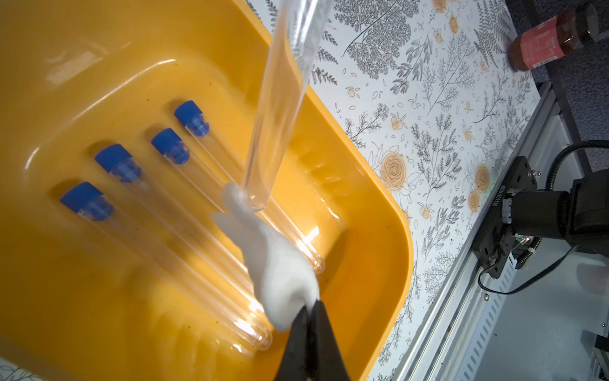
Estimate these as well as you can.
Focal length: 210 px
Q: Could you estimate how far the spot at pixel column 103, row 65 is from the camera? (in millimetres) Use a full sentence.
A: Along the camera's viewing axis, the spot at pixel column 103, row 65 is 122 mm out.
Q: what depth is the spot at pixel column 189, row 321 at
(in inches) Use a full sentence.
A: The estimated depth of the spot at pixel column 189, row 321 from the camera is 5.8 in.
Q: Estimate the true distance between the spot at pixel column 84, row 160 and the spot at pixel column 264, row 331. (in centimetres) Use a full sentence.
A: The spot at pixel column 84, row 160 and the spot at pixel column 264, row 331 are 16.3 cm apart.
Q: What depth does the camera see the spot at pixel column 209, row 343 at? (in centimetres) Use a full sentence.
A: From the lens, the spot at pixel column 209, row 343 is about 15.0 cm away.
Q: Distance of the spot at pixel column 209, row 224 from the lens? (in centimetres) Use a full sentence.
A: The z-distance from the camera to the spot at pixel column 209, row 224 is 15.5 cm.
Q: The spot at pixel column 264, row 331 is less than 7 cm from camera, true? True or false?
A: False
